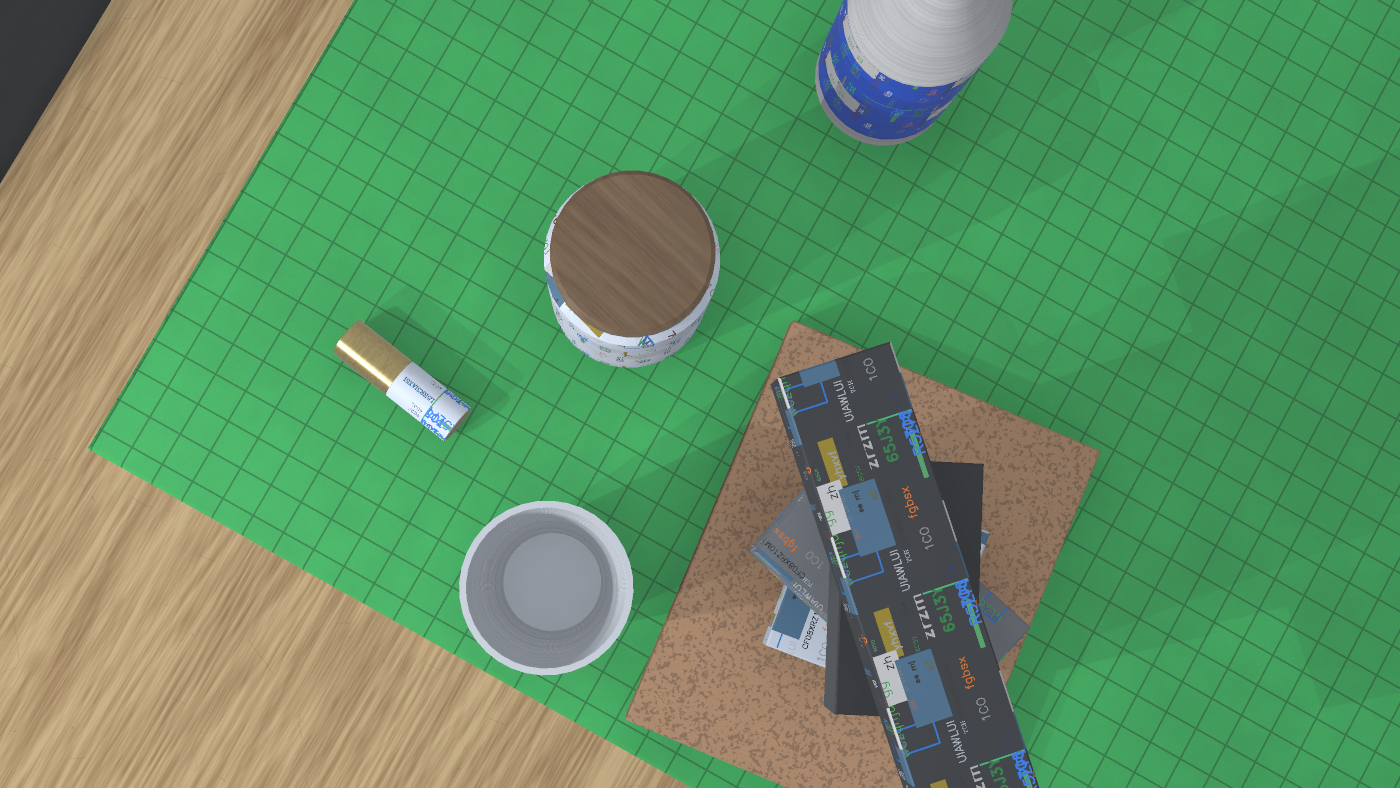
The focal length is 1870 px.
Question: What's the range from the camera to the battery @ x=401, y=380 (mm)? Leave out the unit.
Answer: 909

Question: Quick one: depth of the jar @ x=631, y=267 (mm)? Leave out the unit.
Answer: 803

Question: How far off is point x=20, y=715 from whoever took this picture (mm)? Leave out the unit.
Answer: 1524

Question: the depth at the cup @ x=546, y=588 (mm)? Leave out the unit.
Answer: 922

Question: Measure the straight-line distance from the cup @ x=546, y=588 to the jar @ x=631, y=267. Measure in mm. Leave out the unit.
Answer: 197

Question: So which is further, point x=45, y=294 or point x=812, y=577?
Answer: point x=45, y=294

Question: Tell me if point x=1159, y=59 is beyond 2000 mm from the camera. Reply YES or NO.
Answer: NO.

